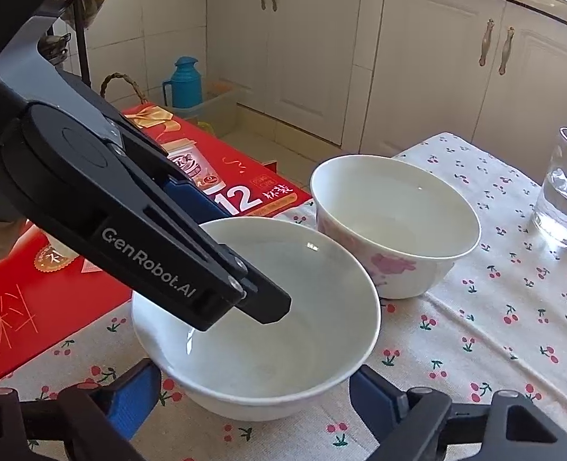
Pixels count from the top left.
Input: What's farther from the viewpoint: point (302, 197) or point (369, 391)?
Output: point (302, 197)
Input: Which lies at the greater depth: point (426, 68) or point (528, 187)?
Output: Point (426, 68) sits farther back.
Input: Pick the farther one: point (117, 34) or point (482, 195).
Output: Point (117, 34) is the more distant one.
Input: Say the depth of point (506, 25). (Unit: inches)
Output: Somewhere near 32.4 inches.
